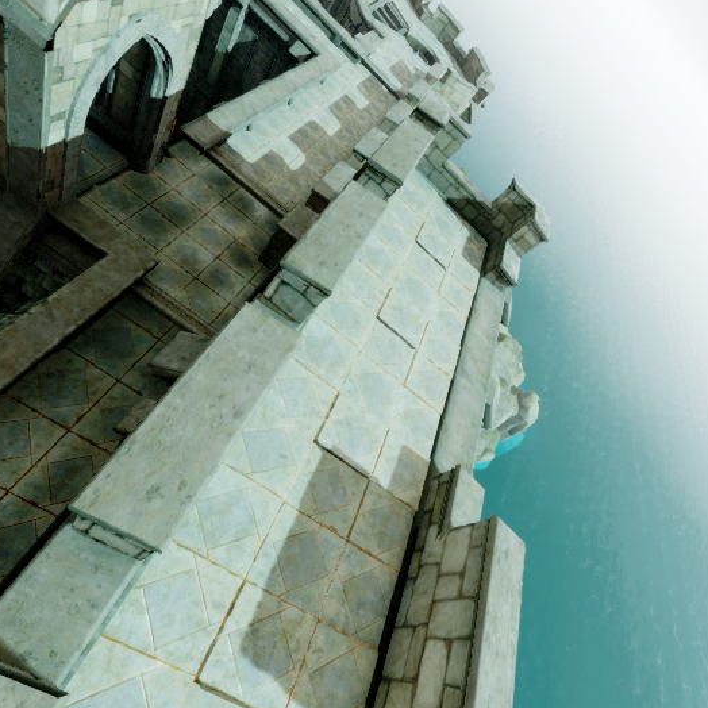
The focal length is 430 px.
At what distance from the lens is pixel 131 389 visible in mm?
9214

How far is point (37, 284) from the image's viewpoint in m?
10.0

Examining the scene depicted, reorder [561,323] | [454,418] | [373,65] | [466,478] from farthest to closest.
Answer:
1. [561,323]
2. [373,65]
3. [454,418]
4. [466,478]

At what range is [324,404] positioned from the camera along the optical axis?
5797mm

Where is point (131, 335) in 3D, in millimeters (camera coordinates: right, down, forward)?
(-4770, -361, 9749)

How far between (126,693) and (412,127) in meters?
8.78

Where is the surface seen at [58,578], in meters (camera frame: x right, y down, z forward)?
(-2.10, 1.62, 3.17)

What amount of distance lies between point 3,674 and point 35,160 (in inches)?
343

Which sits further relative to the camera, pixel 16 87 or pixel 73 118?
pixel 73 118

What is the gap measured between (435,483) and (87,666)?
13.8 feet

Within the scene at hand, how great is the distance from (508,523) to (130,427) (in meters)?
48.3

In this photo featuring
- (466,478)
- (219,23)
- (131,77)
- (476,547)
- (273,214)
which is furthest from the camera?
(219,23)

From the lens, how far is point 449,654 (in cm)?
394

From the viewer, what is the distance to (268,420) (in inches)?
205

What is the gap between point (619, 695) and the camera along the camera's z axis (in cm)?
4477

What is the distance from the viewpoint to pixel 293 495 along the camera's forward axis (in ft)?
16.3

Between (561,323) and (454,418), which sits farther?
(561,323)

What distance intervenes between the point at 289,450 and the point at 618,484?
266 ft

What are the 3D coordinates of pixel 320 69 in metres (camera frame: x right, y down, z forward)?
(-1.32, -12.03, 19.15)

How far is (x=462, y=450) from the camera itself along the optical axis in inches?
267

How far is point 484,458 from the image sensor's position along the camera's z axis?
125 ft

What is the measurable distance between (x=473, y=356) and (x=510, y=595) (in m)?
4.63

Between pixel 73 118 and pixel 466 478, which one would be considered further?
pixel 73 118
